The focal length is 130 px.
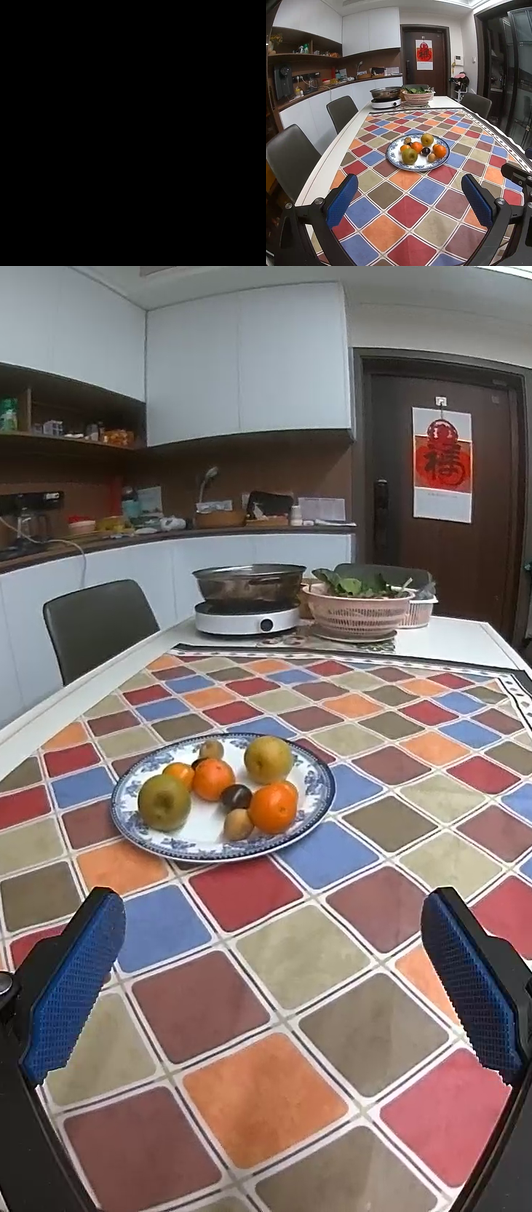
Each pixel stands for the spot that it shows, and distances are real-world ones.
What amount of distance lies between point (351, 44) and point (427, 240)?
7.969ft

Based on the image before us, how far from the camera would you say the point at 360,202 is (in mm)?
268

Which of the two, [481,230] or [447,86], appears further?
[447,86]

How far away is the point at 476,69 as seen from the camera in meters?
1.649

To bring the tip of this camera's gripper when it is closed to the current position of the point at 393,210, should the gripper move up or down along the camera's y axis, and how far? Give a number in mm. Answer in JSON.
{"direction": "down", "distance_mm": 131}

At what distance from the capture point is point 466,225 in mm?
180

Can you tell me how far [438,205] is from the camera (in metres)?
0.242

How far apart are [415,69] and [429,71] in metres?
0.292

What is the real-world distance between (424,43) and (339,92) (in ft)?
6.164

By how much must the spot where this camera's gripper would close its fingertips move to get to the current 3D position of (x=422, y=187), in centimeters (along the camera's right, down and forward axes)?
(4.7, 9.8, 16.8)

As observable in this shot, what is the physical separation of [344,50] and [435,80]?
1880mm

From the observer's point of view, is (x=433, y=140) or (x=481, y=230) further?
(x=433, y=140)

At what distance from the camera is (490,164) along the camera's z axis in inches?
12.75

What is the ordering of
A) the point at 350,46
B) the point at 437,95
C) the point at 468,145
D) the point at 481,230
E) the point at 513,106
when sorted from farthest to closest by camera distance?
1. the point at 437,95
2. the point at 350,46
3. the point at 513,106
4. the point at 468,145
5. the point at 481,230

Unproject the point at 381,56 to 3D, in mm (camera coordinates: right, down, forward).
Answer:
(-357, -1413, 2010)

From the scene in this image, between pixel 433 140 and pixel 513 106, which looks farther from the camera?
pixel 513 106

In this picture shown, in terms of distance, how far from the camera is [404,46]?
2.092 meters

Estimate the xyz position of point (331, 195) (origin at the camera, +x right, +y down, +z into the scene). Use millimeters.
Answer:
(-51, 45, 75)

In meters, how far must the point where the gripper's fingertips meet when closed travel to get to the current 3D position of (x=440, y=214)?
0.179

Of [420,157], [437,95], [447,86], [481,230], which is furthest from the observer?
[437,95]

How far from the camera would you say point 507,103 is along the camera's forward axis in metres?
1.178

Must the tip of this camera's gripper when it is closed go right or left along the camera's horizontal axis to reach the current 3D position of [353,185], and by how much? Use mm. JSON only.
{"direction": "left", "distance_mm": 53}

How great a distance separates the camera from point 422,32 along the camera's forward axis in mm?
1937

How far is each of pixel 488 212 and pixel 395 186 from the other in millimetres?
281

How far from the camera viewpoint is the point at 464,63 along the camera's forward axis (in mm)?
1995

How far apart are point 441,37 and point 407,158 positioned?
274.8cm

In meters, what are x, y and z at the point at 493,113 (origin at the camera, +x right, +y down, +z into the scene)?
(1.741, -0.392, 1.843)
